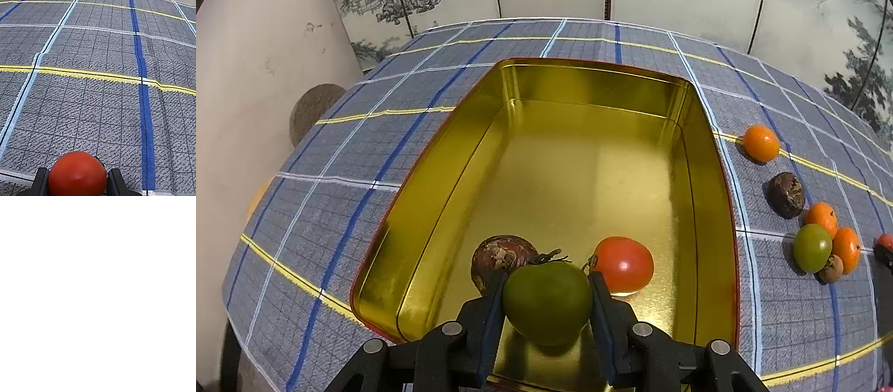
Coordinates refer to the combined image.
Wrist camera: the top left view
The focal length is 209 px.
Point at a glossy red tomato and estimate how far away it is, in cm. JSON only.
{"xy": [78, 178], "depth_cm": 10.1}
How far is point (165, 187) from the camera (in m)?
0.122
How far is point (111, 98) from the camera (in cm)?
17.4
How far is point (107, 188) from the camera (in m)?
0.110
